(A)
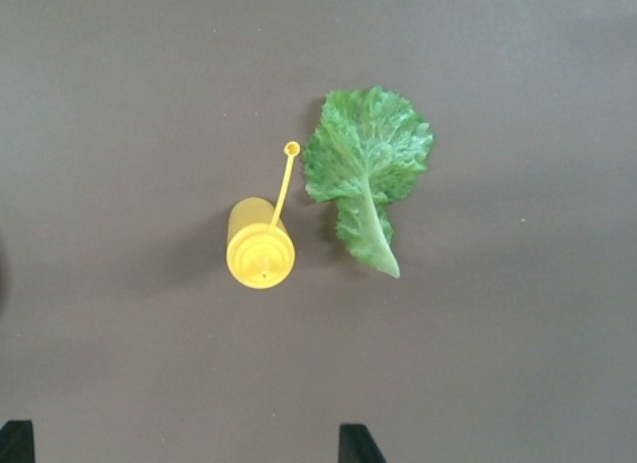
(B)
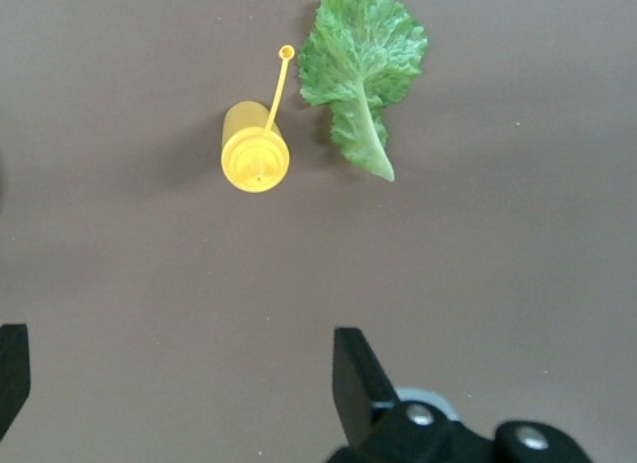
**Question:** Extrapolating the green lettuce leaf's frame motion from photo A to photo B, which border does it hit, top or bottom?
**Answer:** top

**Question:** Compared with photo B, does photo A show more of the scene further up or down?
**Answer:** up

